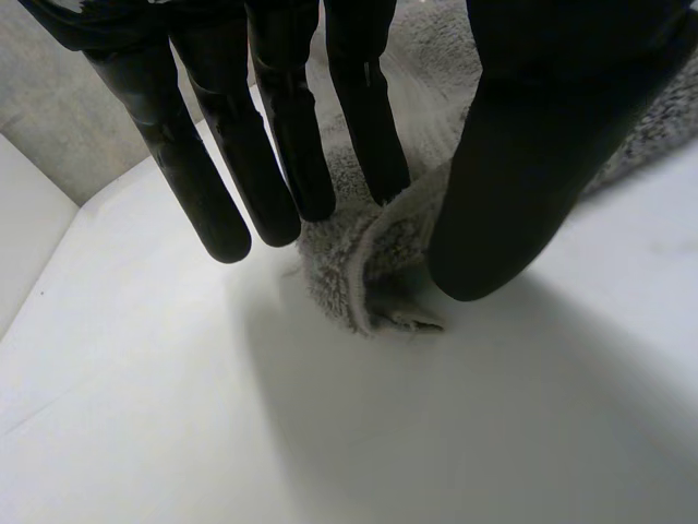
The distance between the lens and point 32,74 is 57.8 cm.
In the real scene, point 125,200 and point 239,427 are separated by 43.4 cm, point to point.
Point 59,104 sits 60.2 cm from the camera.
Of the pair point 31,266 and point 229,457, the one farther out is point 31,266.
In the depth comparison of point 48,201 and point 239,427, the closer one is point 239,427.
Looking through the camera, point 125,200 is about 50.1 cm away.
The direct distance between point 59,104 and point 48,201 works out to 14.2 cm.
